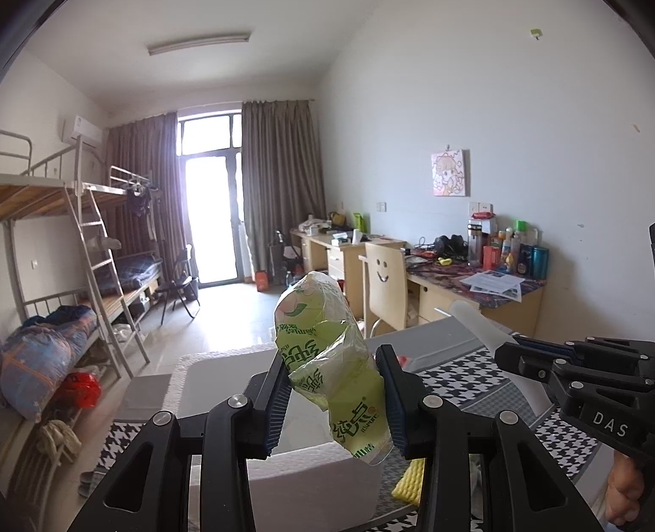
pixel [257, 431] camera depth:
0.06m.
closer to camera (pixel [164, 106] vs pixel [479, 264]):
Pixel [479, 264].
true distance pixel [257, 431] to pixel [468, 123]:
1.68m.
which nearer pixel [361, 134] vs pixel [210, 197]:
Pixel [361, 134].
